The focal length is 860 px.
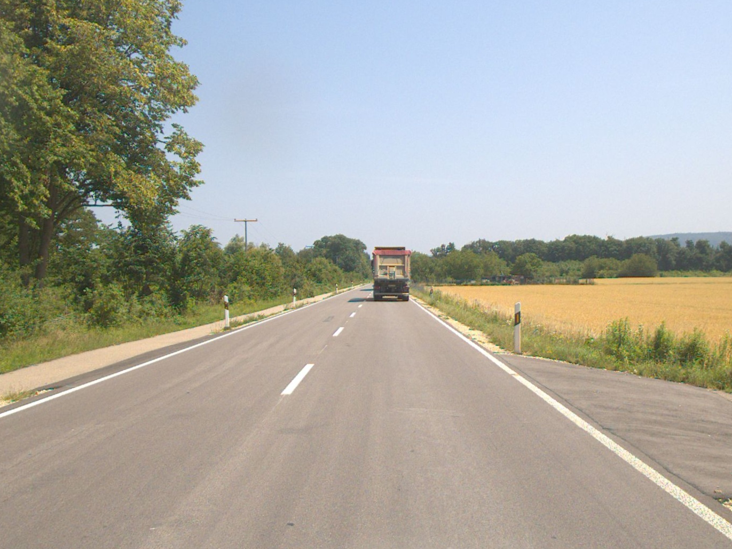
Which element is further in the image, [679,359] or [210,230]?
[210,230]

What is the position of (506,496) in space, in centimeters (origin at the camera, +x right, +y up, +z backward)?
(101, -152, -615)

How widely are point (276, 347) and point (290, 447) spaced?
40.2ft

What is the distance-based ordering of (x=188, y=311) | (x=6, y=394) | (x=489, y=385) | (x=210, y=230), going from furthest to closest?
(x=210, y=230) > (x=188, y=311) > (x=6, y=394) > (x=489, y=385)

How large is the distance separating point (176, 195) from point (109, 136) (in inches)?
209

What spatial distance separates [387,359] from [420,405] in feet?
19.1

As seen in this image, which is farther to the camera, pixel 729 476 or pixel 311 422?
pixel 311 422

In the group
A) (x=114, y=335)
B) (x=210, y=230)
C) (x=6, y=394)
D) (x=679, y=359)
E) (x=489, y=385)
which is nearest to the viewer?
(x=489, y=385)

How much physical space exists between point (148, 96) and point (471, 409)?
31.4m

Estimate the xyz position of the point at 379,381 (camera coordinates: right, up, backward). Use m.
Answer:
(0.21, -1.52, -12.86)

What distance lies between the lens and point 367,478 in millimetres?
6719

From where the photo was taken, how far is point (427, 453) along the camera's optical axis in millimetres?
7598

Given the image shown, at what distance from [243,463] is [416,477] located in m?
1.48

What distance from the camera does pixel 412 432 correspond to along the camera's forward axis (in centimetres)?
871

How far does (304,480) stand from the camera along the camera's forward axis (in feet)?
21.8

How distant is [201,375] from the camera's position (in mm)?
14522

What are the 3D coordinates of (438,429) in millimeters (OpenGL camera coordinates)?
(740, -1512, -8788)

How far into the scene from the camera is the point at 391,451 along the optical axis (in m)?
7.61

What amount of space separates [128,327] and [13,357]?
29.0 feet

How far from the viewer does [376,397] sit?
1110cm

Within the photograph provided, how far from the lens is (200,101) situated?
38574mm

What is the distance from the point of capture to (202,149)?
126ft

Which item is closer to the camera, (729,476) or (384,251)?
(729,476)
